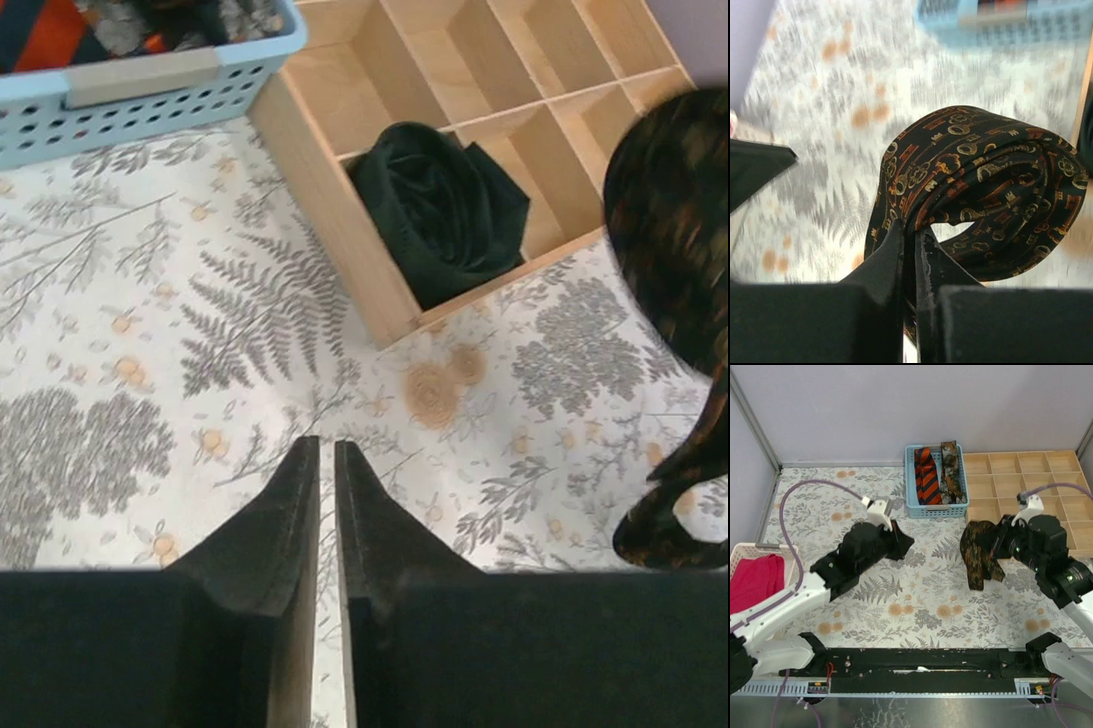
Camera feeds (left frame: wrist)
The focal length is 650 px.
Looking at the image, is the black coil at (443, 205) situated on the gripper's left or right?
right
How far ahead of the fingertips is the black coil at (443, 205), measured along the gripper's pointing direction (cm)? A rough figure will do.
28 cm
